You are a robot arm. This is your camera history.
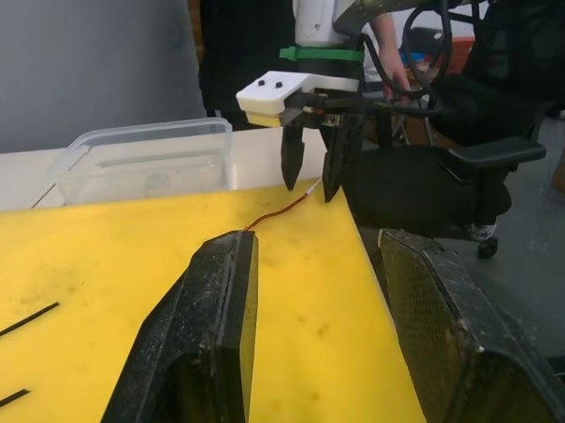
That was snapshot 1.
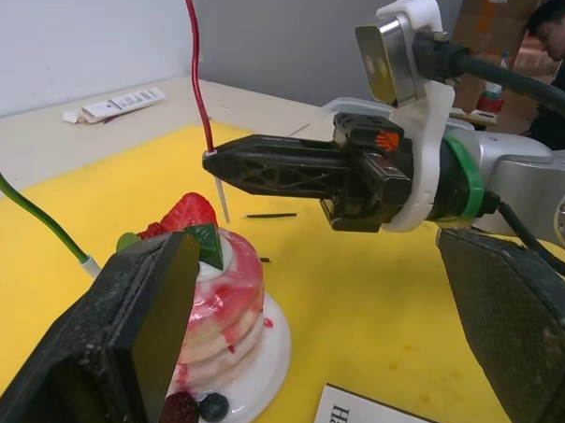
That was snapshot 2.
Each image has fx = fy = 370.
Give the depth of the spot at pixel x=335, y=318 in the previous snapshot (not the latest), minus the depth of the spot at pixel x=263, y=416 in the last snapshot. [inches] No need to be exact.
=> 2
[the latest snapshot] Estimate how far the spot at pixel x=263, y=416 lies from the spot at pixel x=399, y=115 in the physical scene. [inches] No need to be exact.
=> 7
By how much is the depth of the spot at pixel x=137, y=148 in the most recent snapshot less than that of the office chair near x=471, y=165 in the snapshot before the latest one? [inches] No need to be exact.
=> 15
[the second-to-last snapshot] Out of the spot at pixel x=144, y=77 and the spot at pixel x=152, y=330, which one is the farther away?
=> spot at pixel x=144, y=77
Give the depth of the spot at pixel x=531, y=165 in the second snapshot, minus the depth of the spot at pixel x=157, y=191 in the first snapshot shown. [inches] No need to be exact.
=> -9
